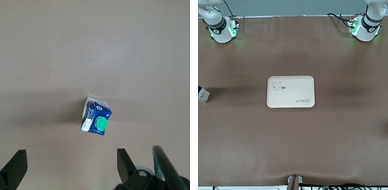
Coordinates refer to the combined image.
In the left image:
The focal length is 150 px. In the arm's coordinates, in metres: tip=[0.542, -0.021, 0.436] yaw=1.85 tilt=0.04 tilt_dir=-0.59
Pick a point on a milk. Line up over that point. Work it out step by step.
Milk: at (95, 118)
Spot straight below the gripper: (82, 94)
Offset right in the image ≈ 0.039 m
Offset up in the image ≈ -0.037 m
Image right, in the arm's axes = (cos(yaw), sin(yaw)) = (cos(1.85), sin(1.85)) = (-0.276, 0.961)
Image up, in the arm's axes = (-sin(yaw), cos(yaw)) = (-0.961, -0.276)
Move = offset right × image right + offset up × image up = 0.039 × (-0.276, 0.961) + (-0.037) × (-0.961, -0.276) = (0.025, 0.048) m
Target = tip + move = (0.542, -0.021) + (0.025, 0.048) = (0.567, 0.027) m
Distance to move = √(0.025² + 0.048²) = 0.054 m
Lined up to begin with (within 0.02 m)? 0.054 ≥ 0.02, so no
